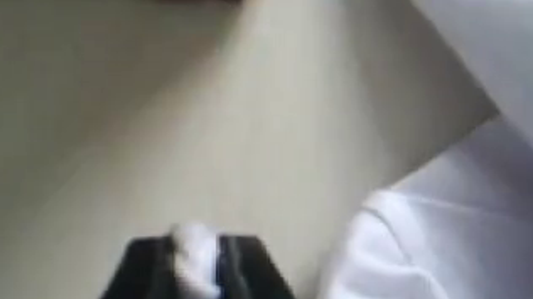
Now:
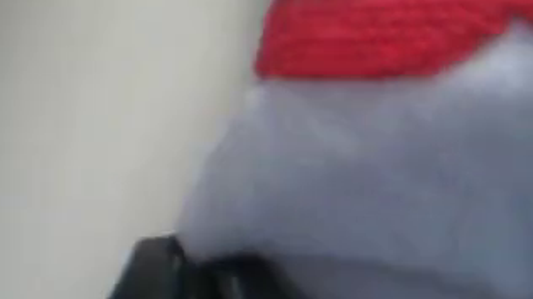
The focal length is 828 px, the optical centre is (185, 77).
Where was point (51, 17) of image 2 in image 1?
[59, 283]
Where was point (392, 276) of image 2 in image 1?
out of view
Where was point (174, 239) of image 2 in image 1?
on the gripper
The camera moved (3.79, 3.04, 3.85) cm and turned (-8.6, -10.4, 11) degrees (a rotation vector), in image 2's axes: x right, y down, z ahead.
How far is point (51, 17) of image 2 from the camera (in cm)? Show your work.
Match in image 1: (59, 283)
Lens distortion: small
Corrected for the turn = (59, 283) rotated by (8.6, 10.4, -11) degrees = (239, 160)
Disparity in x = 239 − 51 = 188 px
Pixels from centre = 239 − 185 = 54 px
Depth = (focal length × move right − pixels from centre × move ahead) ÷ disparity = (828 × 3.79 − 54 × 3.85) ÷ 188 = (3138.12 − 207.9) ÷ 188 = 2930.22 ÷ 188 = 15.6 cm
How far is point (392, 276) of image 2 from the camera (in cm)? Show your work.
Match in image 1: out of view, so can't triangulate
Estimated depth ≈ 10.8 cm
